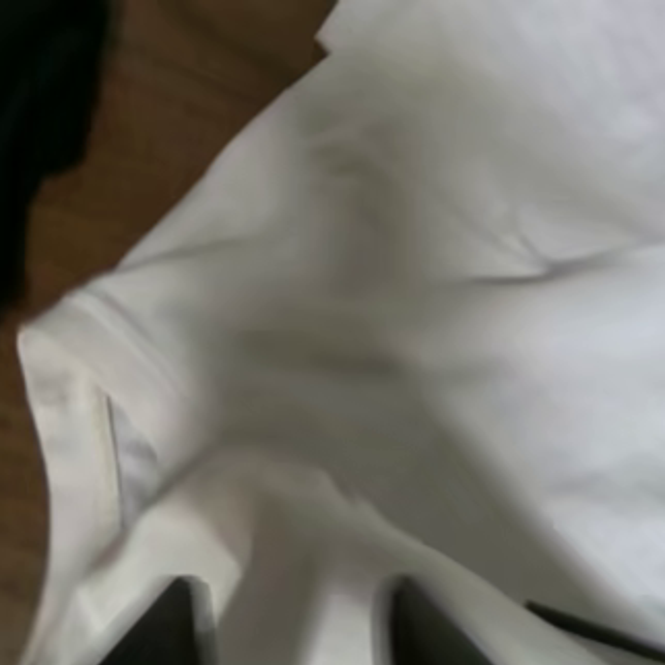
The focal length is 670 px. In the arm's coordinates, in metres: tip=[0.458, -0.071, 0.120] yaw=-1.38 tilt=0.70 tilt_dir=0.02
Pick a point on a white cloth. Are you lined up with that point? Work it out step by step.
White cloth: at (476, 296)
Going straight down, the gripper lands at: (239, 567)
Error right in the image ≈ 0.084 m
Error up in the image ≈ 0.095 m
Image right, in the arm's axes = (cos(yaw), sin(yaw)) = (cos(-1.38), sin(-1.38)) = (0.190, -0.982)
Image up, in the arm's axes = (-sin(yaw), cos(yaw)) = (0.982, 0.190)
Move = error right × image right + error up × image up = 0.084 × (0.190, -0.982) + 0.095 × (0.982, 0.190) = (0.109, -0.064) m
Target = tip + move = (0.458, -0.071) + (0.109, -0.064) = (0.567, -0.135) m
Distance to move = √(0.109² + (-0.064)²) = 0.126 m
Lined up (within 0.02 m)? 0.126 ≥ 0.02, so no
